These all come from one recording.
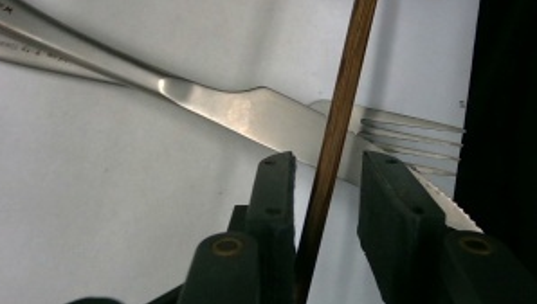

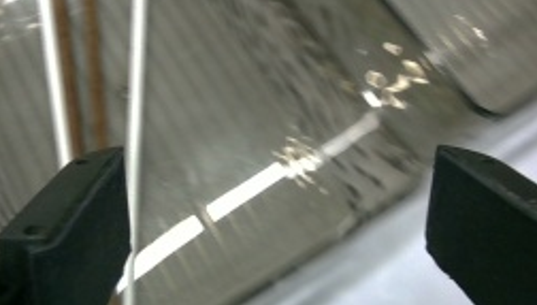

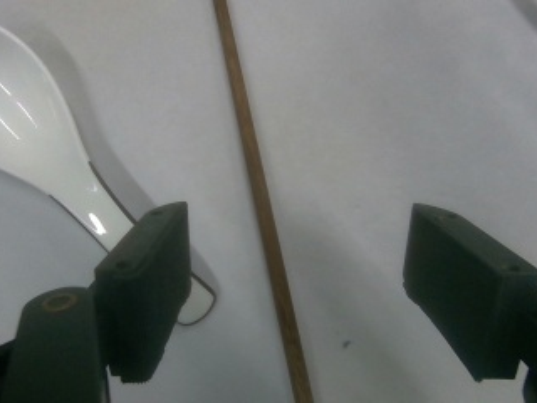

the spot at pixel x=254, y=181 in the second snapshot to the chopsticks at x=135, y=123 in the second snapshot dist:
7 cm.
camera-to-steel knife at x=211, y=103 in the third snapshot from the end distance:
15 cm.
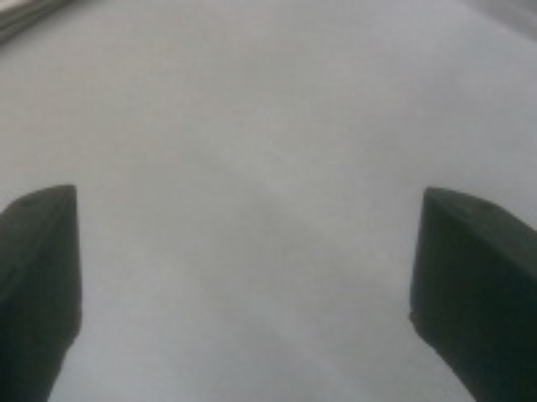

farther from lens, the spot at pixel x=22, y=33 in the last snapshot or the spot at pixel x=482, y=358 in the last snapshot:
The spot at pixel x=22, y=33 in the last snapshot.
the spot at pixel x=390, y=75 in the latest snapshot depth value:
20 cm.
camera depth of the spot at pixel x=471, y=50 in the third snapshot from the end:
28 cm.
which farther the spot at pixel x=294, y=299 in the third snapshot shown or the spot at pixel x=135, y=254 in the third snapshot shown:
The spot at pixel x=294, y=299 in the third snapshot shown.
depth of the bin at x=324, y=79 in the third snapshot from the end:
26 cm.
